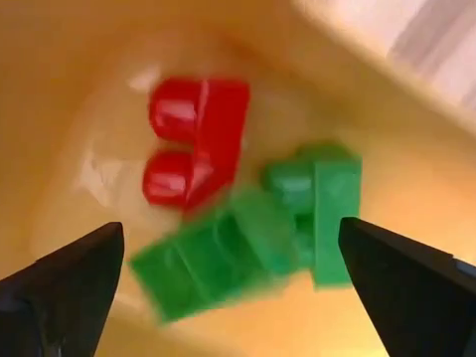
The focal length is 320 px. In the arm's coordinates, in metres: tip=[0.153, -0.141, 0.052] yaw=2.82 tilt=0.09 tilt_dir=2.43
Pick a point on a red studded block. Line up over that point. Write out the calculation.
Red studded block: pixel (197, 106)
Where the gripper would land: (213, 198)
Error right in the picture ~ -0.007 m
Error up in the picture ~ 0.039 m
Picture right, in the arm's axes = (cos(yaw), sin(yaw)) = (cos(2.82), sin(2.82)) = (-0.949, 0.316)
Picture up, in the arm's axes = (-sin(yaw), cos(yaw)) = (-0.316, -0.949)
Move = error right * picture right + error up * picture up = -0.007 * (-0.949, 0.316) + 0.039 * (-0.316, -0.949) = (-0.006, -0.039) m
New position = tip + move = (0.153, -0.141) + (-0.006, -0.039) = (0.147, -0.180) m
Length of the move = sqrt((-0.006)**2 + (-0.039)**2) = 0.039 m
Already lined up (within 0.02 m)? 0.039 >= 0.02, so no
